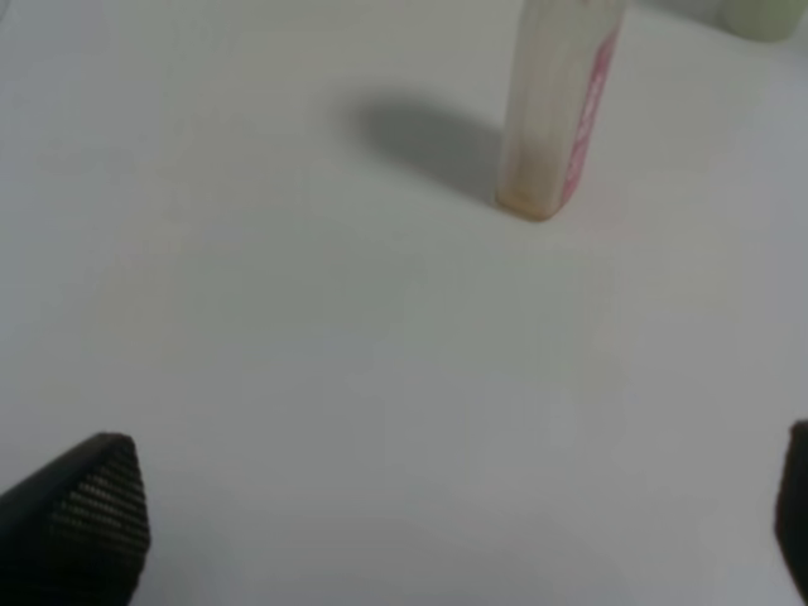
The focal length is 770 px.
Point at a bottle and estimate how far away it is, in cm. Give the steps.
Position in the image: (559, 107)
Edges: (509, 93), (596, 115)
Span in pixels = sqrt((596 - 509)**2 + (115 - 93)**2) = 90 px
Actual span ~ 4.0 cm
Distance = focal length * actual span / span in pixels = 770 * 4.0 / 90 = 34.2 cm
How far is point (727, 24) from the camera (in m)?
0.486
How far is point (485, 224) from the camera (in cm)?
37.6
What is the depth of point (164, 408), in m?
0.312
